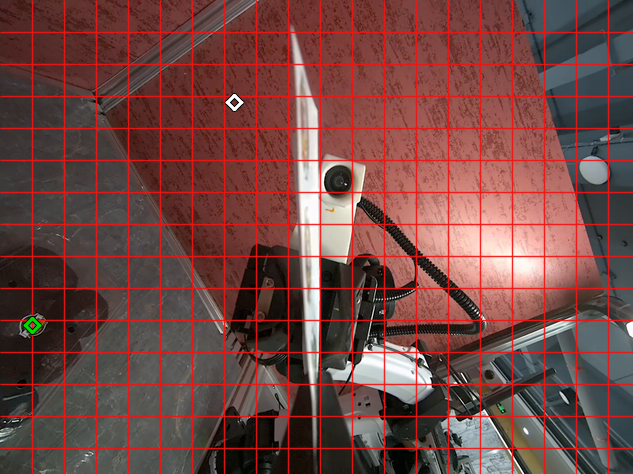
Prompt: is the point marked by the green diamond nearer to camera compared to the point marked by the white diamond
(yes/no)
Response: yes

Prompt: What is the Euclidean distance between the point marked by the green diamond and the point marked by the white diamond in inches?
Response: 22.2

